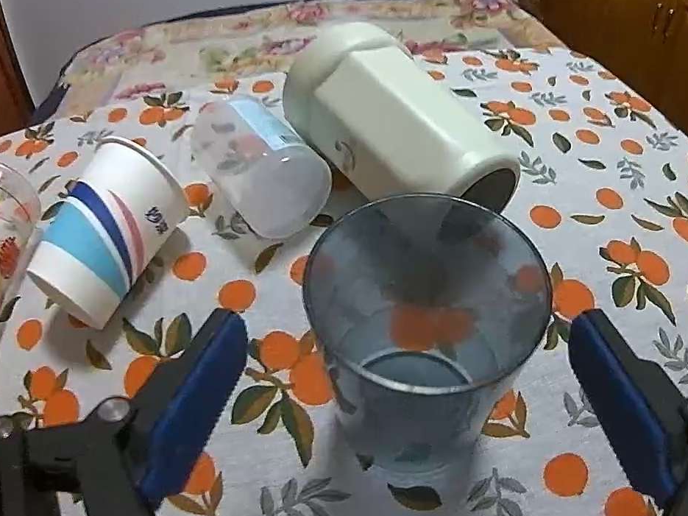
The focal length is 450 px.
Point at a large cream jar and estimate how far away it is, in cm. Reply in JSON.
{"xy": [400, 123], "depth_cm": 22.2}
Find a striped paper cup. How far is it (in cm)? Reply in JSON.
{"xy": [110, 218], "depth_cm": 18.3}
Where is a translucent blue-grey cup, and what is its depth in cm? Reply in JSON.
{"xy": [424, 336], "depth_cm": 18.2}
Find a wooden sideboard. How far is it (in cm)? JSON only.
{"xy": [672, 34], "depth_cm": 127.1}
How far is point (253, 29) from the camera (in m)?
1.166
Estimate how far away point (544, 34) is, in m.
1.136
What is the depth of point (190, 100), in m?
0.361
